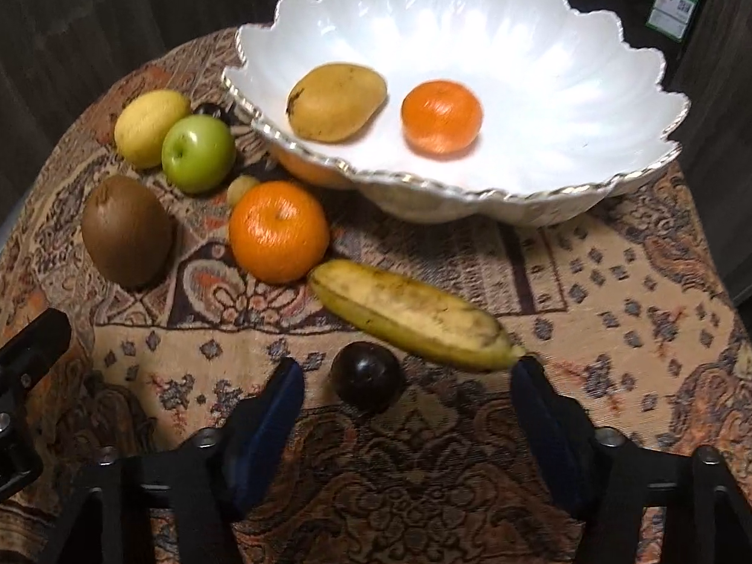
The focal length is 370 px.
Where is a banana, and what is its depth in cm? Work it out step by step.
Pixel: (429, 323)
Opposite edges: (402, 350), (428, 285)
Apparent size = √((428 − 402)² + (350 − 285)²) = 70 px
Real size ≈ 2.8 cm
Distance = focal length × real size ÷ apparent size = 370 × 2.8 ÷ 70 = 14.8 cm
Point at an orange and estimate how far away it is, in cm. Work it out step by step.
Pixel: (278, 225)
Opposite edges: (249, 272), (307, 192)
Apparent size = √((307 − 249)² + (272 − 192)²) = 99 px
Real size ≈ 4.5 cm
Distance = focal length × real size ÷ apparent size = 370 × 4.5 ÷ 99 = 16.8 cm
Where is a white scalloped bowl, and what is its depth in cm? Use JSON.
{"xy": [580, 119], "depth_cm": 22.9}
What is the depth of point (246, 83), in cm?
17.4
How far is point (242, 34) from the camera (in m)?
0.189
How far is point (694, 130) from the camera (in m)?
0.337
